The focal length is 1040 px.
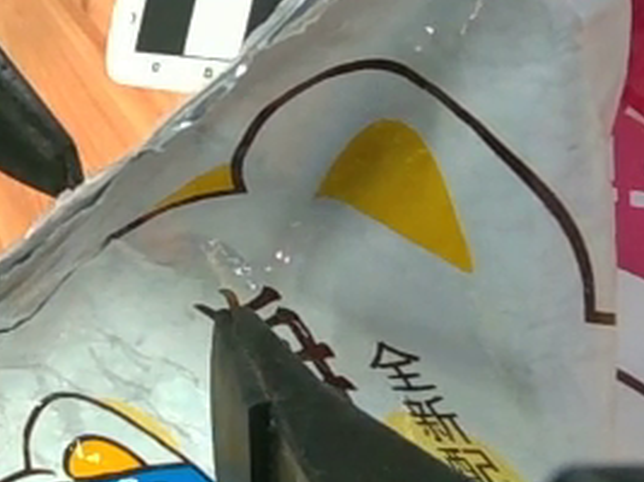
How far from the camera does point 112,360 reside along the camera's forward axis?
189mm

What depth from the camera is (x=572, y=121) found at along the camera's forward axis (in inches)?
4.75

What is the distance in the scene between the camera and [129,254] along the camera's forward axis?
0.16m

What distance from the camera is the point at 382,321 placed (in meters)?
0.15

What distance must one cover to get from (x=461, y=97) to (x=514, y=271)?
0.081 feet

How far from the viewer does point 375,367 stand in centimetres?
15.6

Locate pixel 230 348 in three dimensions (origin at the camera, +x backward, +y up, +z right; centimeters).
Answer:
(-12.0, -1.2, -1.1)

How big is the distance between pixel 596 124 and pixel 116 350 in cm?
9.8

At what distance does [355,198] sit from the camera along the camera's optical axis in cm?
13.9

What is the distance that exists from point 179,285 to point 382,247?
36 mm

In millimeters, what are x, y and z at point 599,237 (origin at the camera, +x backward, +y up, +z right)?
(-133, 1, 33)

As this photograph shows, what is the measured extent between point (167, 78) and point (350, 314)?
0.38 m

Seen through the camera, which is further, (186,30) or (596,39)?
(186,30)

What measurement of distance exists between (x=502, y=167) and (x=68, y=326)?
0.09 meters

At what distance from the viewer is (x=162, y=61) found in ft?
1.70

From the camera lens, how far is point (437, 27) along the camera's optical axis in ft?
0.39

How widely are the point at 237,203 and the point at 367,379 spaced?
3.4cm

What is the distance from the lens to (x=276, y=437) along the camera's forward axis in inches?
3.67

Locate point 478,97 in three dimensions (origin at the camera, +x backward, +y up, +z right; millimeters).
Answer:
(-122, 16, 17)
